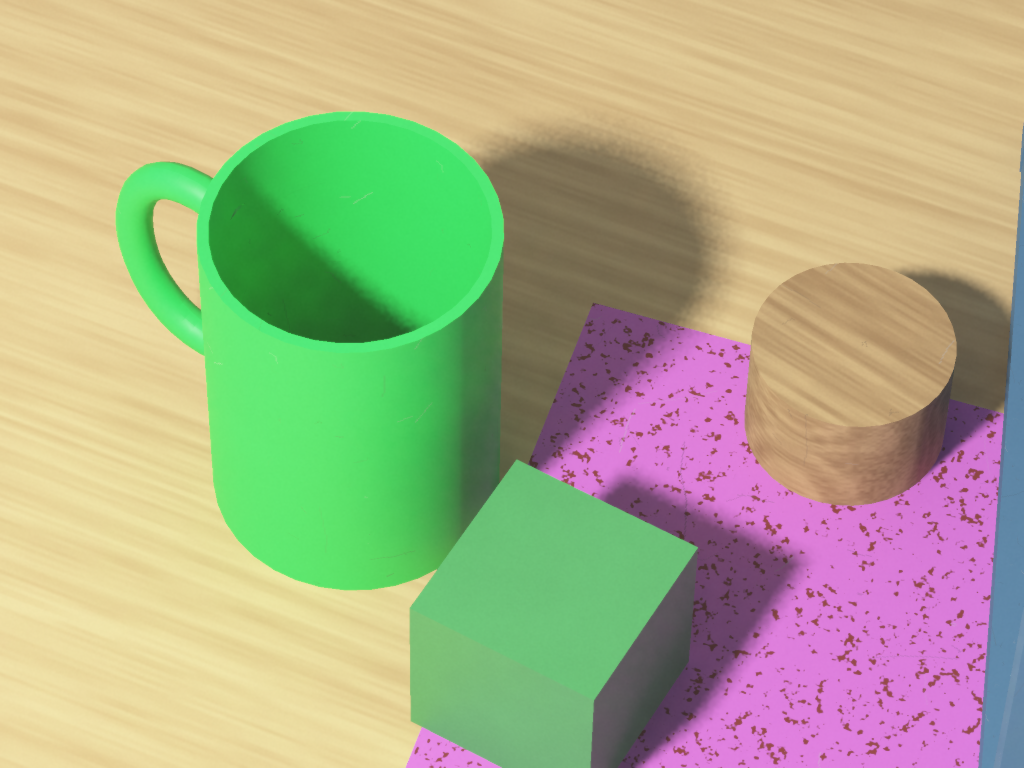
The camera's distance to the block at (550, 628) comes out to 1.14 m.
Going straight from the mug at (339, 268) to the cylinder at (849, 383) covers 0.14 m.
Seen from the camera, the point at (929, 342) lies at a depth of 1.21 m.
